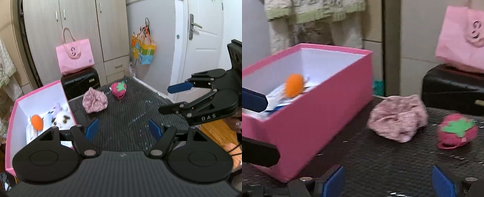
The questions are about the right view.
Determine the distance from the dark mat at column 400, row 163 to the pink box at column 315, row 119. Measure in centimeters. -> 14.4 centimeters
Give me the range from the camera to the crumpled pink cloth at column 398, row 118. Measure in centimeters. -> 39.2 centimeters
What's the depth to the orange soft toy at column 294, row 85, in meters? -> 0.449 meters
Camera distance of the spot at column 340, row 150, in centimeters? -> 37.7 centimeters
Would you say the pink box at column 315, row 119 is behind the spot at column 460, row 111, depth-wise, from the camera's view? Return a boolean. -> false
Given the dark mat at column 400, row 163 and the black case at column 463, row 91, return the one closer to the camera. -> the dark mat
